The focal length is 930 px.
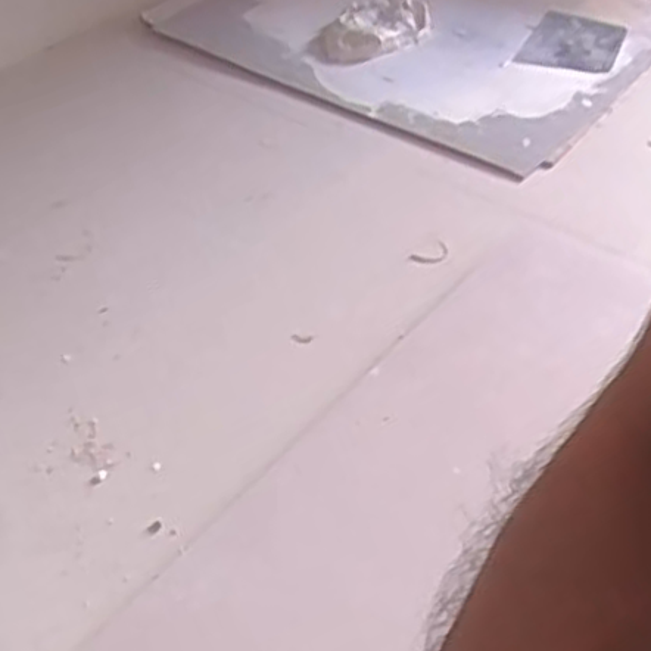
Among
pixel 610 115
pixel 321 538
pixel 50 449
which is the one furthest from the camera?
pixel 610 115

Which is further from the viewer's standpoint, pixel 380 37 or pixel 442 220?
pixel 380 37

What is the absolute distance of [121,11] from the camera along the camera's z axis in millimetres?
1111

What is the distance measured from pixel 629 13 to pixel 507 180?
391 millimetres

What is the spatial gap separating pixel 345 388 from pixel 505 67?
1.749 ft

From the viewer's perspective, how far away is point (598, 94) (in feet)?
3.308

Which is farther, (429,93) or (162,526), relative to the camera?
(429,93)

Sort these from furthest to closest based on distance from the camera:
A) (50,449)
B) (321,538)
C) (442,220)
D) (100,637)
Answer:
1. (442,220)
2. (50,449)
3. (321,538)
4. (100,637)

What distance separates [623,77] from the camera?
1.040 metres

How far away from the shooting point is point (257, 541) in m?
0.580

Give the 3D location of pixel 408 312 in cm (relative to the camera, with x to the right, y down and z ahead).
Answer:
(6.4, -1.0, 74.4)

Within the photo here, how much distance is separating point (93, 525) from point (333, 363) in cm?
21.4

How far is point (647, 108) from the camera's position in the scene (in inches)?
39.22

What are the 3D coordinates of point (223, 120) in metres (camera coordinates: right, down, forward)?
(-0.105, -0.211, 0.944)

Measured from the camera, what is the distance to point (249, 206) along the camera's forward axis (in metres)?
0.858

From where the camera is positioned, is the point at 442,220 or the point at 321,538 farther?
the point at 442,220

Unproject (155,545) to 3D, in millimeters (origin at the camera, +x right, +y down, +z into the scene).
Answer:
(-109, 140, 593)

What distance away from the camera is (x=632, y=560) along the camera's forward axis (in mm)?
346

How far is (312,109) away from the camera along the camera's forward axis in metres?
0.986

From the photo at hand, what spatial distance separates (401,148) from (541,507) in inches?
24.58

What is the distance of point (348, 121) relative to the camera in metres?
0.972

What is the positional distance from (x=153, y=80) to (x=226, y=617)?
2.110 ft

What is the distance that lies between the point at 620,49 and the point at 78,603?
2.775 feet
